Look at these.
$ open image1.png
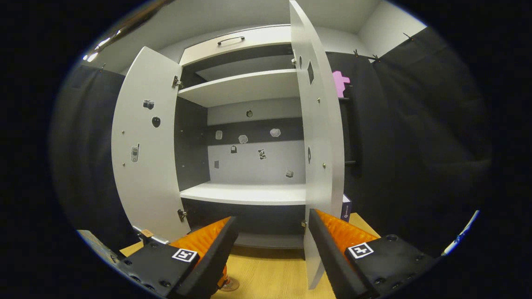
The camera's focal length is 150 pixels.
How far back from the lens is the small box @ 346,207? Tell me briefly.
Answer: The camera is 514 millimeters from the small box @ 346,207.
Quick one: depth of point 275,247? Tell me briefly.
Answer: About 437 millimeters.
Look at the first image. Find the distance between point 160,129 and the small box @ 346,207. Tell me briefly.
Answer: That's roughly 798 millimeters.
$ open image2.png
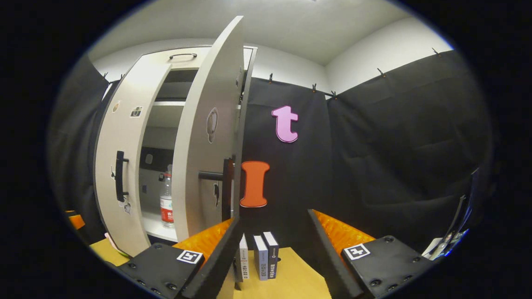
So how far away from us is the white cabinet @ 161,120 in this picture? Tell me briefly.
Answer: It's roughly 510 millimeters from the lens.
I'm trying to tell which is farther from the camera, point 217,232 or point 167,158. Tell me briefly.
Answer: The farther one is point 167,158.
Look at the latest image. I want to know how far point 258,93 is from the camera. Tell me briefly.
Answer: That's 988 millimeters.
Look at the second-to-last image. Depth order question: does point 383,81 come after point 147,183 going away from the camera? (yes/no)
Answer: yes
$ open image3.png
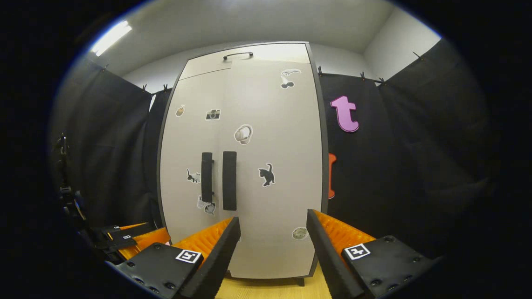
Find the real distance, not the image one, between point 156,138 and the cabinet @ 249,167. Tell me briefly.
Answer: Estimated: 861 millimeters.
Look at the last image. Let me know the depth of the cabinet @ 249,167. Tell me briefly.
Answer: That's 367 millimeters.
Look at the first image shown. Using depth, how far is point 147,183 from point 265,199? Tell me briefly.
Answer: It comes to 399 millimeters.
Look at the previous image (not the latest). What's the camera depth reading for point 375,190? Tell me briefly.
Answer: 668 millimeters from the camera.
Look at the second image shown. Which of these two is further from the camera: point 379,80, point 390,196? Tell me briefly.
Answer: Point 379,80 is more distant.
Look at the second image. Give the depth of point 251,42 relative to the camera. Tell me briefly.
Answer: Roughly 1595 millimeters.
